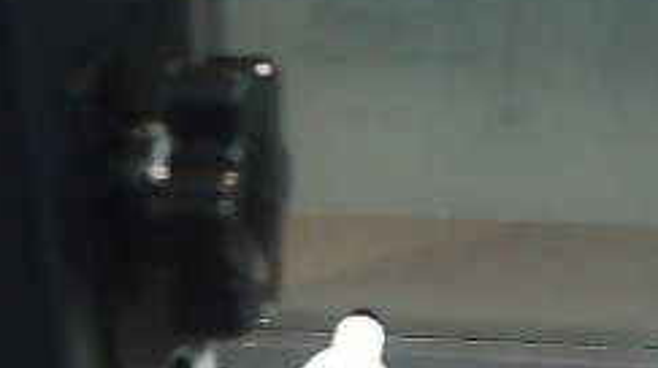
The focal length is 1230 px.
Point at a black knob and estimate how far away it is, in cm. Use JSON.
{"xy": [207, 171], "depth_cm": 8.8}
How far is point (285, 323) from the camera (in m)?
1.790
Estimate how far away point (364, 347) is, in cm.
16.5
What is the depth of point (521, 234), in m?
1.695
